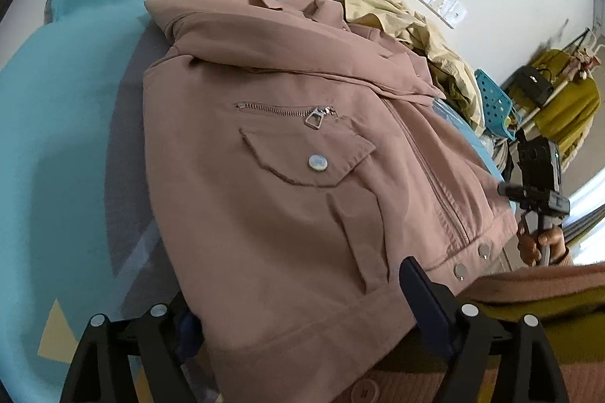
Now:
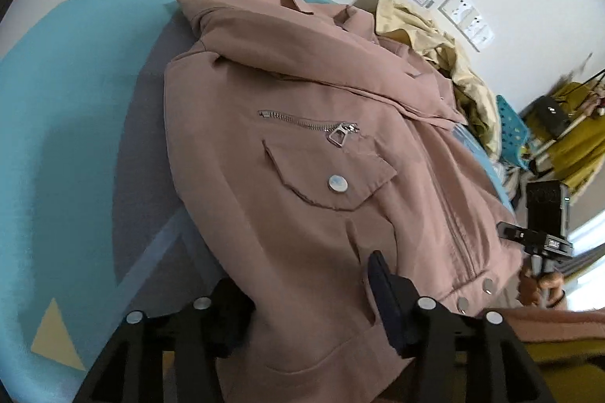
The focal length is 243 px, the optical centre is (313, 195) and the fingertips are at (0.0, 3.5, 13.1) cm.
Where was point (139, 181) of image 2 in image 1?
[127, 180]
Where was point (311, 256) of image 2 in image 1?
[294, 232]
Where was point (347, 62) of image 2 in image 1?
[318, 50]
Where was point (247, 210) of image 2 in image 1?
[227, 195]
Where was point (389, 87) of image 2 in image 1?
[363, 69]
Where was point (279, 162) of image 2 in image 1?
[257, 149]
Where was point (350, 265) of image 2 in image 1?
[335, 237]
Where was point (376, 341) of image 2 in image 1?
[371, 311]
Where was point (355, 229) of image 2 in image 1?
[337, 202]
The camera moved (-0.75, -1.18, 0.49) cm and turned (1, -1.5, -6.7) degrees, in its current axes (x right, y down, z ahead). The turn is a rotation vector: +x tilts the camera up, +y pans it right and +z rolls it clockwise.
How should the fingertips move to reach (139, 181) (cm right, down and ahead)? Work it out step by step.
In image 1: (127, 180)
Lens distortion: too large to triangulate
Depth ≈ 11.2 cm
Right of the camera ≈ -9.9 cm
Down from the camera ≈ -0.8 cm
From the fingertips = (right, down, depth) - fingertips = (-9.9, -0.8, 11.2) - (0.0, 3.5, 13.1) = (-9.9, -4.3, -1.9) cm
Between the fingers? no
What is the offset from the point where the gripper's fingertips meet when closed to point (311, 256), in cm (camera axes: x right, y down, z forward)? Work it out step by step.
In image 1: (294, 232)
Lens distortion: small
Without the rotation = (294, 232) rotated by (-1, 1.5, 6.7) degrees = (296, 234)
Parallax in y = 234 - 256 = -22 px
Pixels from centre = 234 - 195 = 39 px
Depth = (focal length × move down - pixels from centre × move ahead) / parallax = (243 × (-1.18) - 39 × 0.49) / (-22) = (-286.74 - 19.11) / (-22) = -305.85 / (-22) = 13.9 cm
Right of the camera = (x - centre x) × depth / focal length = (311 - 313) × 13.9 / 243 = -0.1 cm
Down from the camera = (y - centre y) × depth / focal length = (256 - 195) × 13.9 / 243 = 3.5 cm
From the fingertips = (right, down, depth) - fingertips = (-0.1, 3.5, 13.9) - (0.0, 3.5, 13.1) = (-0.1, 0.0, 0.8) cm
Between the fingers? maybe
